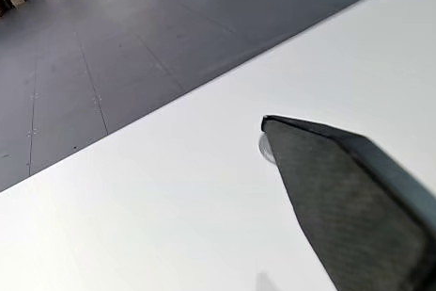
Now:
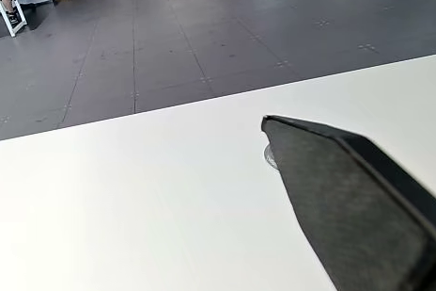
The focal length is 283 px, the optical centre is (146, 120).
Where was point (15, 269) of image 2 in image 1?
out of view
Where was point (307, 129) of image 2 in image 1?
on the gripper
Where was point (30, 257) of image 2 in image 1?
out of view
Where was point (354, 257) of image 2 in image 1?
on the gripper
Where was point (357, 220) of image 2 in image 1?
on the gripper
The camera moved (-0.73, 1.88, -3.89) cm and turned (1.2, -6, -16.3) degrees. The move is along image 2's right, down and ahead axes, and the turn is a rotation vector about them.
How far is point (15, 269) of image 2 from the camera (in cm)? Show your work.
Same point in image 1: out of view, so can't triangulate
Depth by eye ≈ 29.3 cm
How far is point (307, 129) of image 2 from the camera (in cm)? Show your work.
Same point in image 1: it moves with the camera, so can't triangulate
Depth by eye ≈ 7.4 cm
